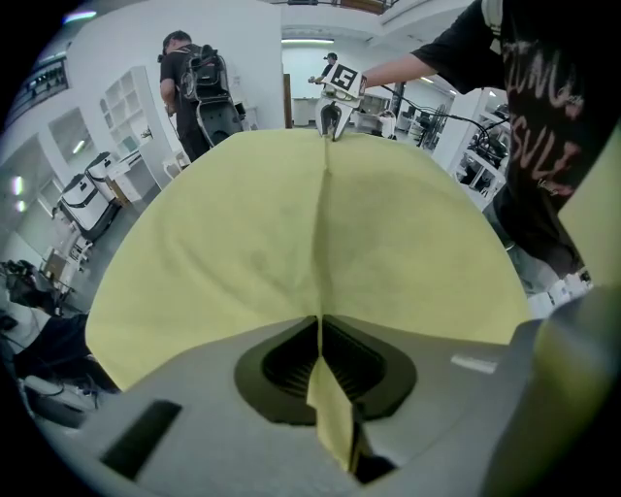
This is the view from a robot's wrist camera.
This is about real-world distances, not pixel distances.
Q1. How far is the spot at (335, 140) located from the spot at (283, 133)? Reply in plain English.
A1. I get 0.6 feet.

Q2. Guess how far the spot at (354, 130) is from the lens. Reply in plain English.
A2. Somewhere near 11.3 feet.

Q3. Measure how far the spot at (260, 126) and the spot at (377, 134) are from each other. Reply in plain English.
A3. Best guess: 11.0 feet.

